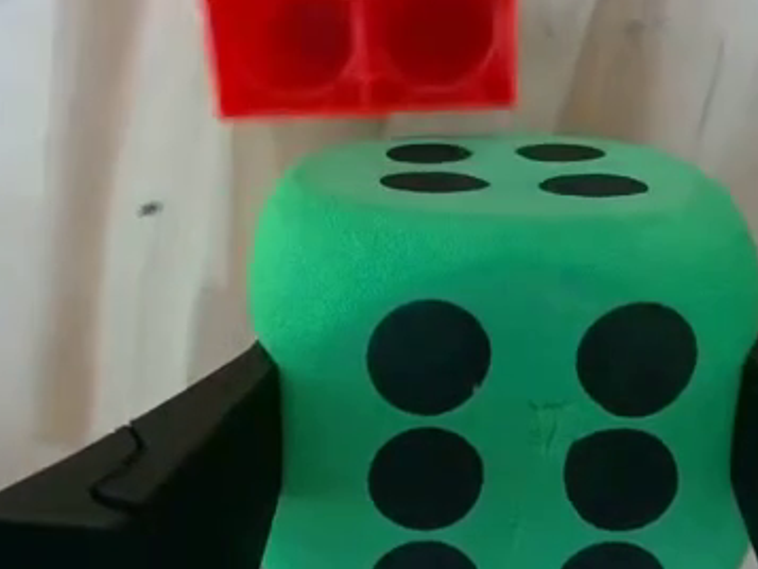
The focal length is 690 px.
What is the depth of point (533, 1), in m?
0.174
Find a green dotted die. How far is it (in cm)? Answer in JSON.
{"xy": [504, 385], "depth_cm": 8.8}
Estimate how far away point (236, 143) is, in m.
0.184
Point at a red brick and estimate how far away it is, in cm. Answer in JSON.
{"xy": [362, 30], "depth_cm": 13.9}
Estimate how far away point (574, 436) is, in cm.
9.0
